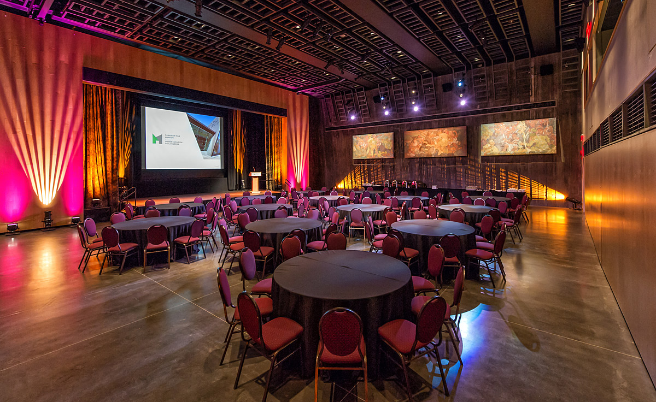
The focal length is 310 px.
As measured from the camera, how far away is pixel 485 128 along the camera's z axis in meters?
14.1

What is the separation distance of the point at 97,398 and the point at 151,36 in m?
10.8

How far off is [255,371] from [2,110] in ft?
35.7

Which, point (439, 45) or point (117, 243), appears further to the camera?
point (439, 45)

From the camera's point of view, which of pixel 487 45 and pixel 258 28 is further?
pixel 487 45

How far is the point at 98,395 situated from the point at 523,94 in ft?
51.9

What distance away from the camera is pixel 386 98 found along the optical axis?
16547mm

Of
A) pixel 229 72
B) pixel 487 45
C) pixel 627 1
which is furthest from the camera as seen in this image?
pixel 229 72

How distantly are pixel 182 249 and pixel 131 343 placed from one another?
3731 mm

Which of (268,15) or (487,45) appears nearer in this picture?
(268,15)

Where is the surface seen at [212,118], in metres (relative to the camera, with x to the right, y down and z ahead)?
(-5.56, -3.99, 15.04)

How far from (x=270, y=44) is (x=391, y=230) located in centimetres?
897

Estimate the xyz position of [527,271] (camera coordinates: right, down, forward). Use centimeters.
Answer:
(350, 124, 548)

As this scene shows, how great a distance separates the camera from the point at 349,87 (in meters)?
17.1

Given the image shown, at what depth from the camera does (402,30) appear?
10031 millimetres

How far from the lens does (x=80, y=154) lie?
33.1 ft

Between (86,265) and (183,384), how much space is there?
15.0ft

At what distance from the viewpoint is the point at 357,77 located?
49.6 ft

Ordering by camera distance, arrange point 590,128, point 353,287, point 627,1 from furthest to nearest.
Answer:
point 590,128 → point 627,1 → point 353,287

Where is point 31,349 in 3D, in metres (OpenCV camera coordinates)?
(-3.01, 1.51, 3.18)

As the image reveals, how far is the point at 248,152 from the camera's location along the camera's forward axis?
16.9m

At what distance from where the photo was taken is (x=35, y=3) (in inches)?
322

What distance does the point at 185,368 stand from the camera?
285 centimetres
